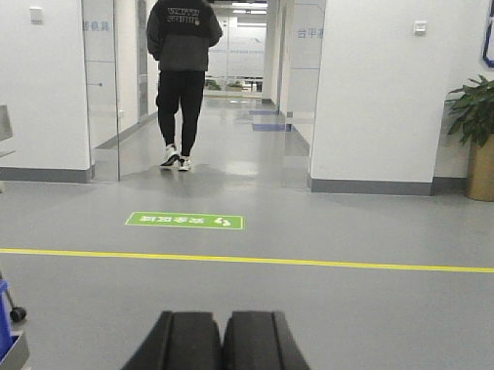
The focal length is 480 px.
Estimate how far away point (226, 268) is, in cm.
235.0
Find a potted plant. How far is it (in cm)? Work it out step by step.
Pixel: (492, 109)
Endpoints: (491, 80), (491, 200)
Apparent size = 200 - 80 = 120 px
True size ≈ 89.6 cm
Depth = focal length · true size / apparent size = 480 · 89.6 / 120 = 358.4 cm
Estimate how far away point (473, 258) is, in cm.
256.9
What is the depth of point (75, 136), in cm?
373.3
